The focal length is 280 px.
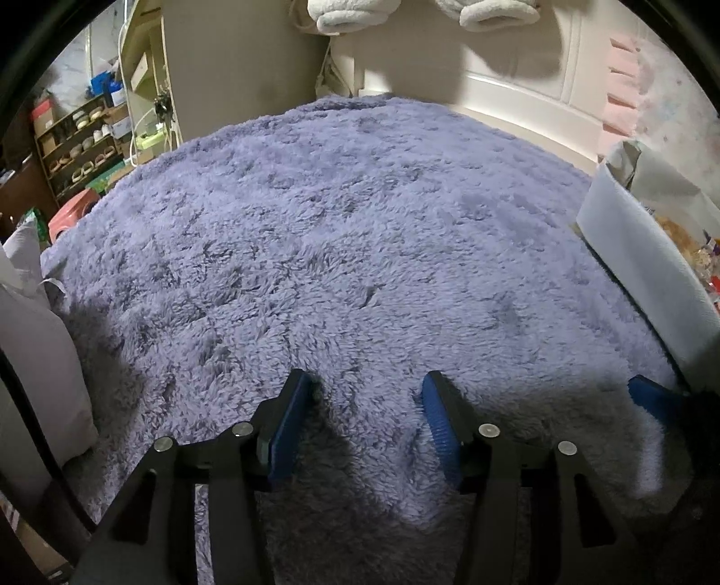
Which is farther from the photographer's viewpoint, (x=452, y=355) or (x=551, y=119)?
(x=551, y=119)

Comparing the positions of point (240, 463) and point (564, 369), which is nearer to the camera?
point (240, 463)

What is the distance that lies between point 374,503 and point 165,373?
115mm

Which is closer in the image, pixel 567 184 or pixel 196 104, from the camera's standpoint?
pixel 567 184

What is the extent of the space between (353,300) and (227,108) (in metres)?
0.516

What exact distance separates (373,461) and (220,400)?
0.071 metres

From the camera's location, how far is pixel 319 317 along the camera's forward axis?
5.32 inches

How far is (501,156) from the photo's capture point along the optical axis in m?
0.258

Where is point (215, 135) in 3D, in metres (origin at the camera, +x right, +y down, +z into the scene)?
(-0.199, -0.228, 0.276)

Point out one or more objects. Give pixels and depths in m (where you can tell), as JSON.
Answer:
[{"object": "pale cushion", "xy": [35, 359]}, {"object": "beige cabinet", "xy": [252, 68]}, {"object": "shoe shelf", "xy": [81, 135]}, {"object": "pink stool", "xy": [72, 212]}, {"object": "rug", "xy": [342, 233], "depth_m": 0.173}, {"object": "bin", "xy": [638, 256]}]

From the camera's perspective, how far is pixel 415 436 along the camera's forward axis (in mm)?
100

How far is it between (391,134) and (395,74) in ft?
0.899

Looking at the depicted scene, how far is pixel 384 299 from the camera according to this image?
5.58 inches

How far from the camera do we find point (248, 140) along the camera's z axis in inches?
10.78

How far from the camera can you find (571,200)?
0.211 meters

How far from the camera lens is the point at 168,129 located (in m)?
0.461

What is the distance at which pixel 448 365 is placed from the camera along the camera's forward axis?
0.119 meters

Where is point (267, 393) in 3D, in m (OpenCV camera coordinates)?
(-0.042, 0.038, 0.110)
